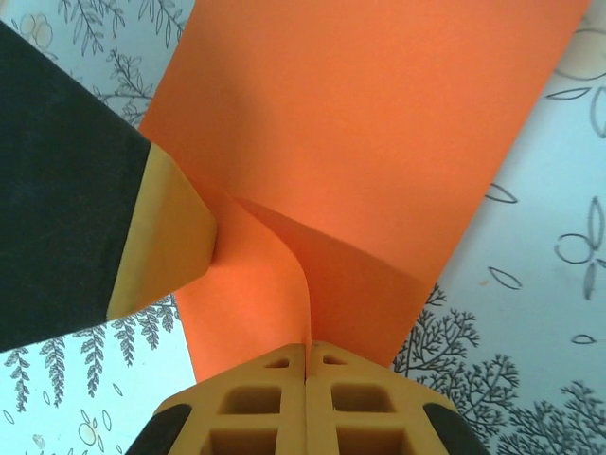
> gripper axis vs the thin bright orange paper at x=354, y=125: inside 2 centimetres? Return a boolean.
False
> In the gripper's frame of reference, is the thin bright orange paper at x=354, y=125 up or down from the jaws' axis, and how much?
Up by 5.3 centimetres
